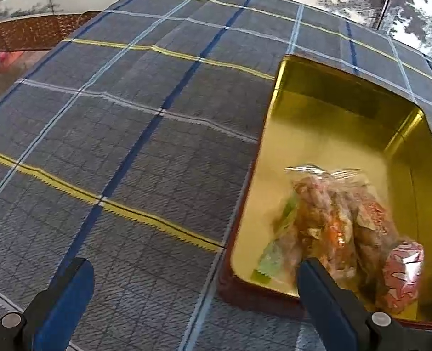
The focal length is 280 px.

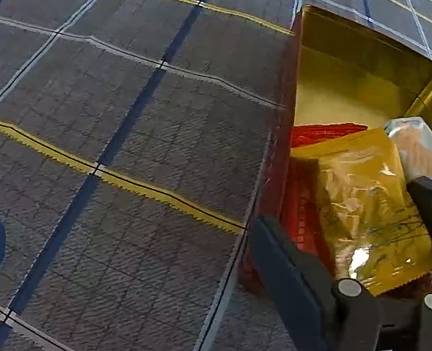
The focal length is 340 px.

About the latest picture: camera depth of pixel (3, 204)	18.1cm
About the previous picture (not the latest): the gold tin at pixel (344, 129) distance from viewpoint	28.3cm
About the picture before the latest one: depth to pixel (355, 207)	20.2cm
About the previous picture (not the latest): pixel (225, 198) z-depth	22.1cm
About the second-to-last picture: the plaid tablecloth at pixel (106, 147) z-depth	24.0cm
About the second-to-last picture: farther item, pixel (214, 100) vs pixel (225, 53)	Pixel (225, 53)
